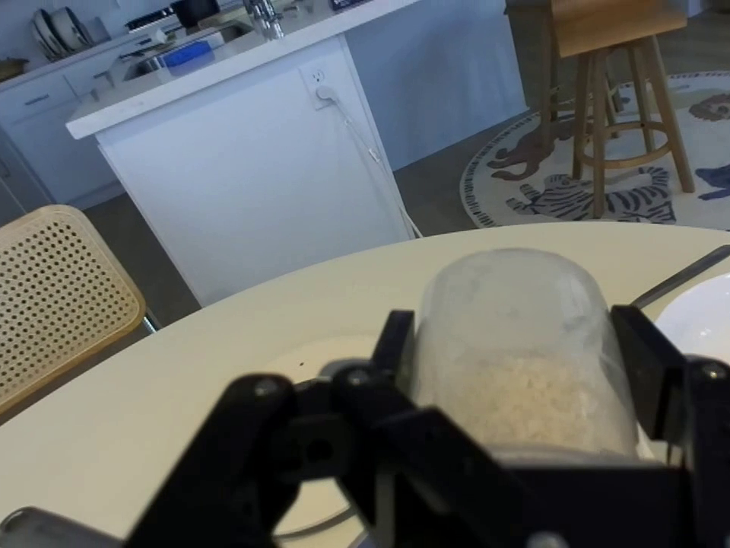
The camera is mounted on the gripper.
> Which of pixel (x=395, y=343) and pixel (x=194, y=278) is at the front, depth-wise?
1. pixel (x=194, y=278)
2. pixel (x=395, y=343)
2.
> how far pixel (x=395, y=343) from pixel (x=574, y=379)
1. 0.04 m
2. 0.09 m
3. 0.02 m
1.
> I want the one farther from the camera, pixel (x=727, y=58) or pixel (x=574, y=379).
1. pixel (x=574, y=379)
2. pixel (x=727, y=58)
2.
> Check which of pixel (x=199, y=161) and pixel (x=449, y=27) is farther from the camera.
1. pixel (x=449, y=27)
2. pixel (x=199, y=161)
1.
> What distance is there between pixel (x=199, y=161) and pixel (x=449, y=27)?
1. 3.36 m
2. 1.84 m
2.
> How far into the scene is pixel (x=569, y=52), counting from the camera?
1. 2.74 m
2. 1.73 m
2.
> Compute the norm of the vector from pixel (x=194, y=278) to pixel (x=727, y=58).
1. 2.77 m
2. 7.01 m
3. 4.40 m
1.
